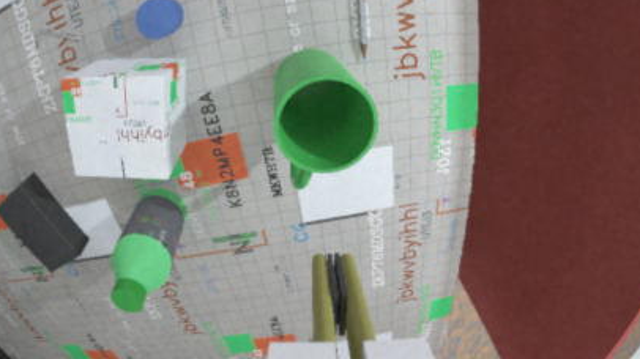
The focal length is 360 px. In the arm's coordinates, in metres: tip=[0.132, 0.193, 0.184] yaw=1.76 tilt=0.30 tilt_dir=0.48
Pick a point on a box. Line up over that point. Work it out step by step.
Box: pixel (126, 117)
Where the gripper would land: (297, 105)
Gap right in the image: about -0.136 m
Gap up in the image: about 0.023 m, after correcting for the viewing angle (in raw pixels, the point is below the landing spot)
Image right, in the arm's axes = (cos(yaw), sin(yaw)) = (cos(1.76), sin(1.76)) = (-0.188, 0.982)
Image up, in the arm's axes = (-sin(yaw), cos(yaw)) = (-0.982, -0.188)
Move = gap right * image right + gap up * image up = -0.136 * (-0.188, 0.982) + 0.023 * (-0.982, -0.188) = (0.003, -0.138) m
Goal = tip + move = (0.132, 0.193) + (0.003, -0.138) = (0.135, 0.055) m
Distance to move = sqrt(0.003^2 + (-0.138)^2) = 0.138 m
Lined up to begin with (within 0.02 m)? 0.138 >= 0.02, so no
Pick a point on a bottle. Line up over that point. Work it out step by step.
Bottle: pixel (147, 247)
Where the gripper would land: (297, 105)
Gap right in the image: about -0.139 m
Gap up in the image: about -0.087 m
Image right, in the arm's axes = (cos(yaw), sin(yaw)) = (cos(1.76), sin(1.76)) = (-0.188, 0.982)
Image up, in the arm's axes = (-sin(yaw), cos(yaw)) = (-0.982, -0.188)
Move = gap right * image right + gap up * image up = -0.139 * (-0.188, 0.982) + (-0.087) * (-0.982, -0.188) = (0.112, -0.120) m
Goal = tip + move = (0.132, 0.193) + (0.112, -0.120) = (0.244, 0.073) m
Distance to move = sqrt(0.112^2 + (-0.120)^2) = 0.164 m
Lined up to begin with (within 0.02 m)? 0.164 >= 0.02, so no
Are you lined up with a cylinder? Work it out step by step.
Cylinder: pixel (160, 18)
Where the gripper would land: (297, 105)
Gap right in the image: about -0.115 m
Gap up in the image: about 0.093 m
Image right, in the arm's axes = (cos(yaw), sin(yaw)) = (cos(1.76), sin(1.76)) = (-0.188, 0.982)
Image up, in the arm's axes = (-sin(yaw), cos(yaw)) = (-0.982, -0.188)
Move = gap right * image right + gap up * image up = -0.115 * (-0.188, 0.982) + 0.093 * (-0.982, -0.188) = (-0.070, -0.130) m
Goal = tip + move = (0.132, 0.193) + (-0.070, -0.130) = (0.062, 0.063) m
Distance to move = sqrt((-0.070)^2 + (-0.130)^2) = 0.148 m
Lined up (within 0.02 m)? 0.148 >= 0.02, so no
